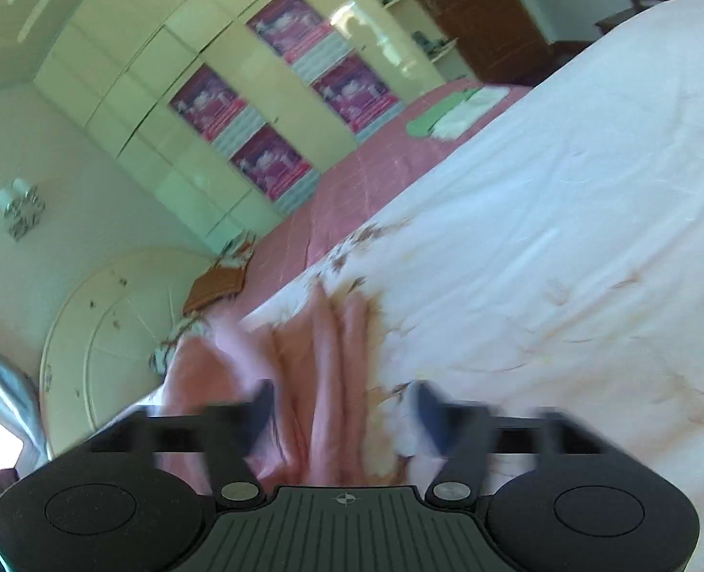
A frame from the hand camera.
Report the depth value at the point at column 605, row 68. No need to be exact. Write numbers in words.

Two hundred seventy-four millimetres

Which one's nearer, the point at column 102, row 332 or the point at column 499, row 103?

The point at column 499, row 103

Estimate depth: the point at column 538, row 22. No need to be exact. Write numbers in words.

Two thousand one hundred sixty-two millimetres

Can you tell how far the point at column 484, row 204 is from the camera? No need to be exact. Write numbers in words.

Two hundred ninety-six millimetres

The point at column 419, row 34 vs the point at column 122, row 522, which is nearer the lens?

The point at column 122, row 522

